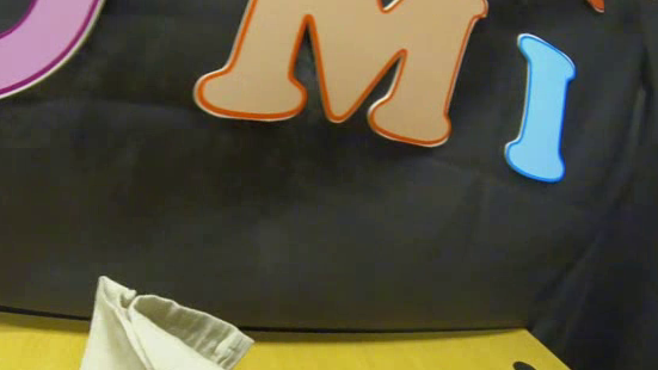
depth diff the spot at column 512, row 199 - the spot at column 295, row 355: 110 mm
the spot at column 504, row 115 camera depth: 511 mm
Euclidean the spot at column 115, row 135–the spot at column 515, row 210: 550 mm
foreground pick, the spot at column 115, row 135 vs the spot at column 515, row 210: the spot at column 115, row 135
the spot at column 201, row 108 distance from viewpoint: 345 mm
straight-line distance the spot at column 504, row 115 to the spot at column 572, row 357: 688 mm
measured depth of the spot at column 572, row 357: 712 mm
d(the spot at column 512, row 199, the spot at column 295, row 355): 414 mm
